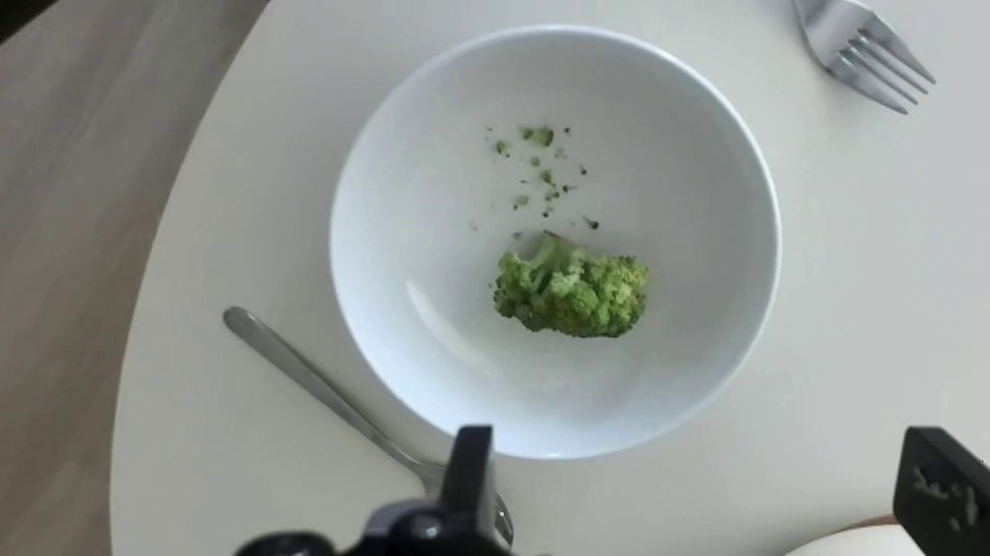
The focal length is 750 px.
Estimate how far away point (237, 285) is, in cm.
36.8
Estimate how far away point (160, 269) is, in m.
0.366
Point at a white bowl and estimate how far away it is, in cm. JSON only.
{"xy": [576, 397], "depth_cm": 35.9}
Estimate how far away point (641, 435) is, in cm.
33.7
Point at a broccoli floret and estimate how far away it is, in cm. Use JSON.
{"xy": [572, 289], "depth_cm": 33.0}
